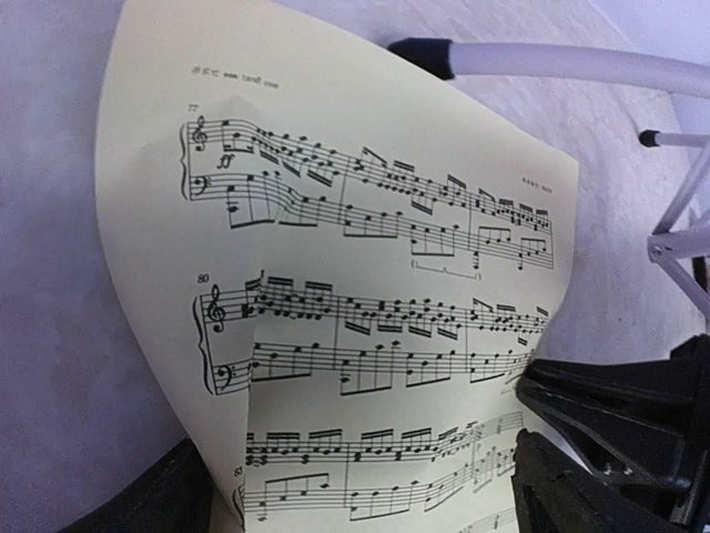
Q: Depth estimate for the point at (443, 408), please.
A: 13.9 centimeters
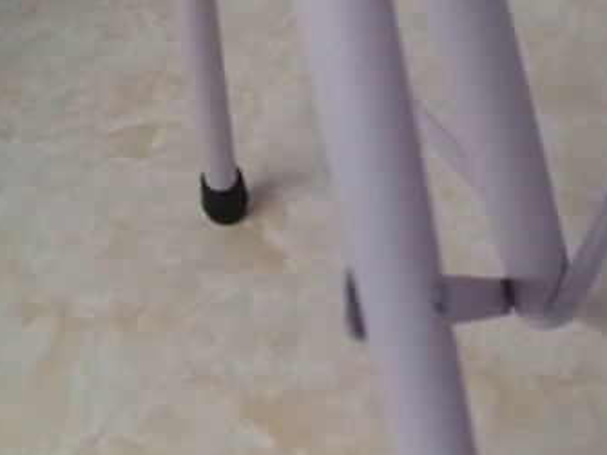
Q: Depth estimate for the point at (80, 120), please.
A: 49.9 centimeters
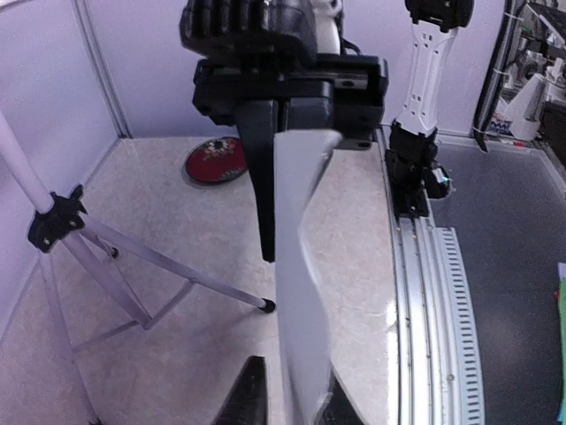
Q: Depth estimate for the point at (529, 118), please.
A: 68.7 centimeters
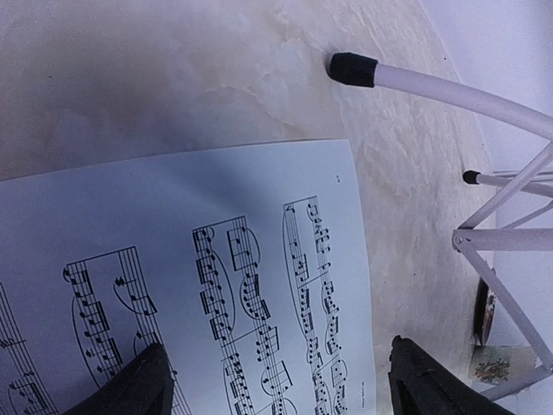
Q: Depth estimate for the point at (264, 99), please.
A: 13.4 centimeters
